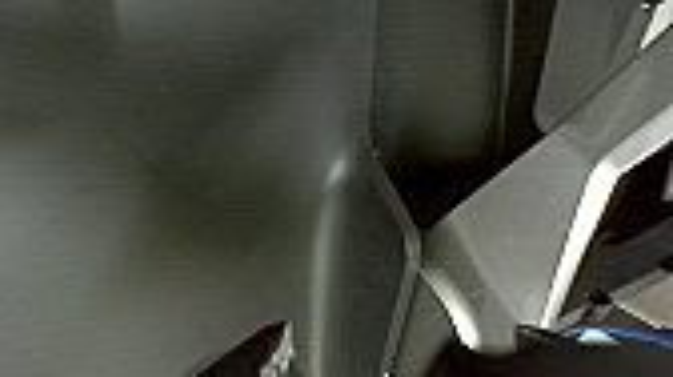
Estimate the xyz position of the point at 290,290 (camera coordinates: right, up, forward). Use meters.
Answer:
(-0.024, -0.053, 0.206)

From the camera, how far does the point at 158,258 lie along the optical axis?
0.521 ft

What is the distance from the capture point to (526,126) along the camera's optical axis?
327 mm

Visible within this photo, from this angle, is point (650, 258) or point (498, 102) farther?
point (498, 102)

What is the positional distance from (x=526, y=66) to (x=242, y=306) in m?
0.303

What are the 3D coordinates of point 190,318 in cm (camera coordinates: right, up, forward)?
(-7.0, -5.9, 17.6)

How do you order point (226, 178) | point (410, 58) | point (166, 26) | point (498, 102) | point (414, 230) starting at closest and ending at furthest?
point (166, 26) → point (226, 178) → point (414, 230) → point (410, 58) → point (498, 102)

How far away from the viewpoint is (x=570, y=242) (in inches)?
6.34

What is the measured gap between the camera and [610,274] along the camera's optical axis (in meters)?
0.157

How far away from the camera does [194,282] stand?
0.566ft

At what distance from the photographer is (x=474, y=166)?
0.331m

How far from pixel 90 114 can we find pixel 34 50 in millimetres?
24

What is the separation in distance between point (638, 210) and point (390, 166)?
0.148 meters

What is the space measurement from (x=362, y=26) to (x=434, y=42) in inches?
4.06

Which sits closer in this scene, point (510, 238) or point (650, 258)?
point (650, 258)

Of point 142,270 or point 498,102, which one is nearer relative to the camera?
point 142,270

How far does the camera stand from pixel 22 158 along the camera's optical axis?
0.122m

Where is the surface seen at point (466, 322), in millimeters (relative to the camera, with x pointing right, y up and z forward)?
(72, -67, 192)

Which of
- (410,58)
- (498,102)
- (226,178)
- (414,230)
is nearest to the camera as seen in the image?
(226,178)

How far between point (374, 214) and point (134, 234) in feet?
0.386

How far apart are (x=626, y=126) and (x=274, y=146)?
149mm

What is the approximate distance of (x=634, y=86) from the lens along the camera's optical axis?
136 mm

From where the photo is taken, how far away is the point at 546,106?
0.321 meters
